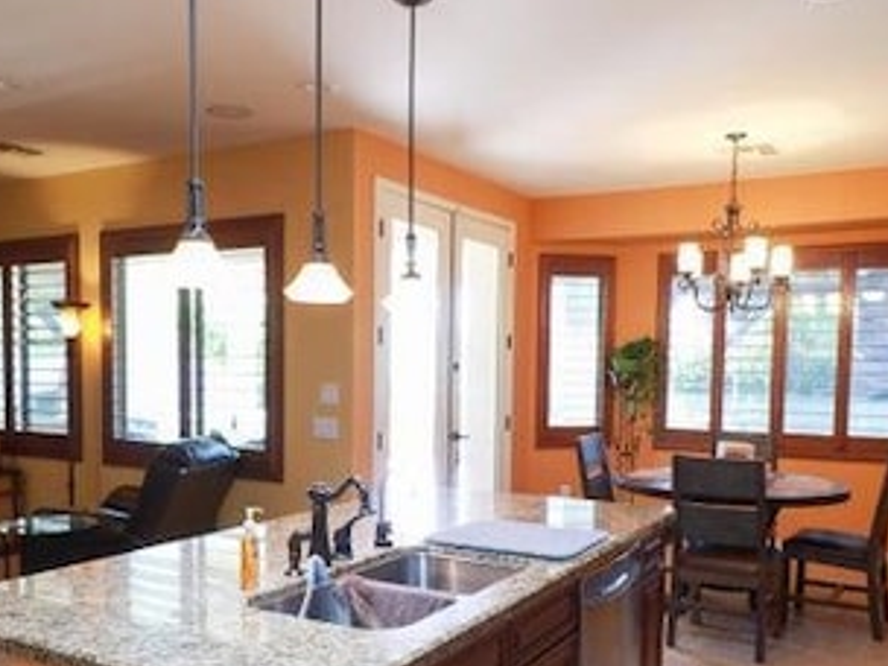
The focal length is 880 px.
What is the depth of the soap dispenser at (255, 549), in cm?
232.2
